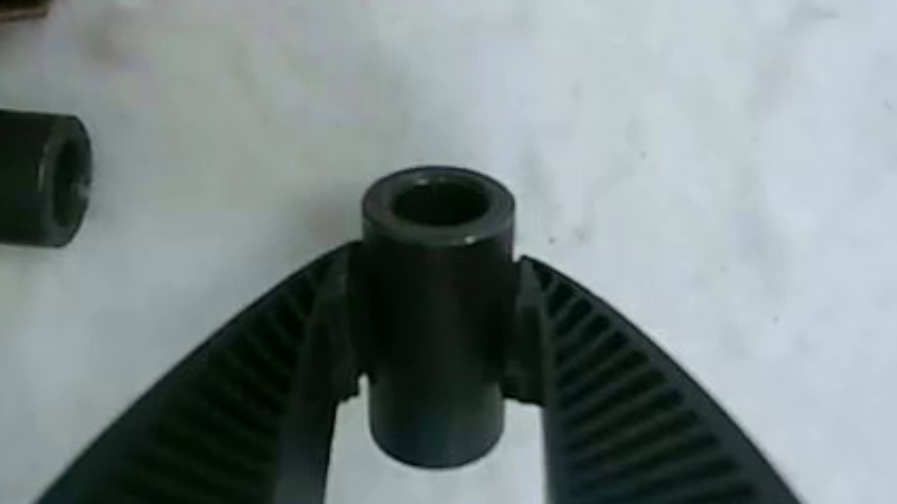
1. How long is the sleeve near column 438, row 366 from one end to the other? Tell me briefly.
Best guess, 39 millimeters.
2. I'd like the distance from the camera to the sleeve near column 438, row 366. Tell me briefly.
119 millimeters or so.
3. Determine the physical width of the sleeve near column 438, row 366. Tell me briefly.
Close to 18 millimeters.
